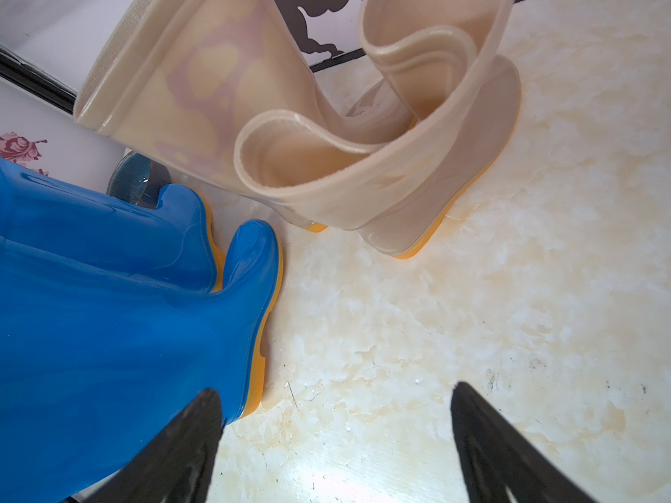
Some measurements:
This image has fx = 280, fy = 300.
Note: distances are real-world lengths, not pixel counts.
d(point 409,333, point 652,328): 8.0 inches
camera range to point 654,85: 10.8 inches
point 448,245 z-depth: 12.8 inches
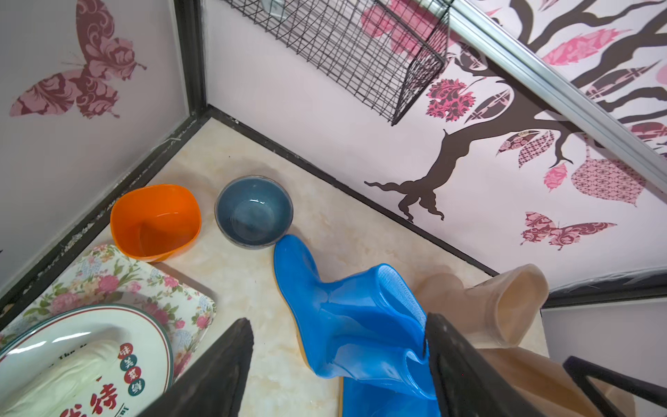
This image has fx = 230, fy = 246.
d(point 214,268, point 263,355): 6.7 inches
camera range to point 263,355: 16.0 inches
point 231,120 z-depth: 23.4 inches
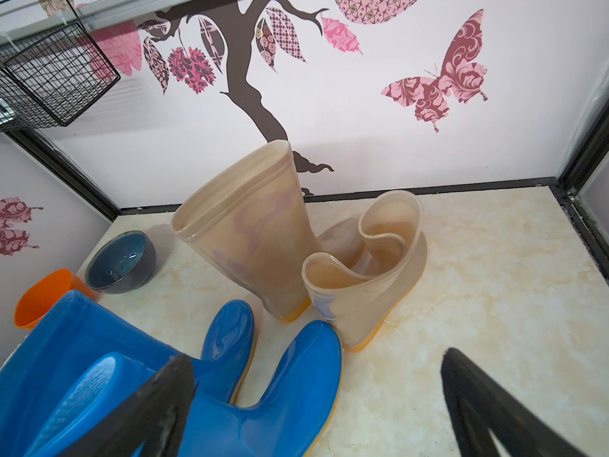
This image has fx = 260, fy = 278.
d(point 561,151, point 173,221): 28.0 inches
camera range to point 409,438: 13.3 inches
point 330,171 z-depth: 24.5 inches
